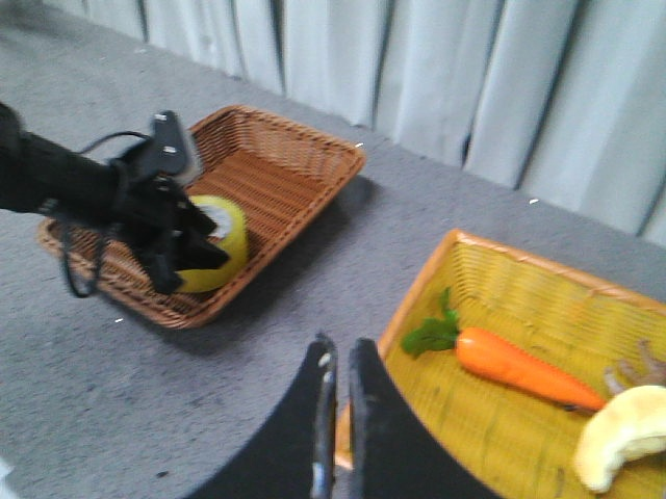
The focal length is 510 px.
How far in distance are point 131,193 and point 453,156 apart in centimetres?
47.3

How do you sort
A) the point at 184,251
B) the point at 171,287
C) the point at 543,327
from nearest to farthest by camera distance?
the point at 171,287, the point at 184,251, the point at 543,327

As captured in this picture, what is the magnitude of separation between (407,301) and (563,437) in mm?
177

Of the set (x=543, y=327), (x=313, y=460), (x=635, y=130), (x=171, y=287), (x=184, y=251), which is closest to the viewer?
(x=313, y=460)

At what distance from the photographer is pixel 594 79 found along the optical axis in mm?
578

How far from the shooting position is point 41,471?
43.3 cm

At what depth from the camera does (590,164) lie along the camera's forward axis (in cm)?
63.1

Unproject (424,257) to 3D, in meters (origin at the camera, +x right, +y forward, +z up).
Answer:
(0.106, 0.618, -0.023)

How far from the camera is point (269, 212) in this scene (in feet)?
2.140

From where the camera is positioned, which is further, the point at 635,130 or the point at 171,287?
the point at 635,130

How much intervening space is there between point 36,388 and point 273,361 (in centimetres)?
22.4

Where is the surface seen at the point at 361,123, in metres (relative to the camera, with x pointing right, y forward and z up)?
(0.039, 0.814, 0.185)

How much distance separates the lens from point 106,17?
1.055 meters

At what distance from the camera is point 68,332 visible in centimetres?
53.6

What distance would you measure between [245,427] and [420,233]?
0.319m

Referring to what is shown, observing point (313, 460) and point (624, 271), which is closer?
point (313, 460)

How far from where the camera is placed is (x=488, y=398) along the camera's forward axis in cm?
47.4

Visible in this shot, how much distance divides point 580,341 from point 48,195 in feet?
1.622

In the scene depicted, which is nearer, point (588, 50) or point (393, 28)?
point (588, 50)

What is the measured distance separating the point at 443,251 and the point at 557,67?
0.266m

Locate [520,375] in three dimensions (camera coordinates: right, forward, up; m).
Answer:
(0.166, 0.464, -0.124)

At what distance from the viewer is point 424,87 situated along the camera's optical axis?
678mm

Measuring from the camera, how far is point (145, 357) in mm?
515
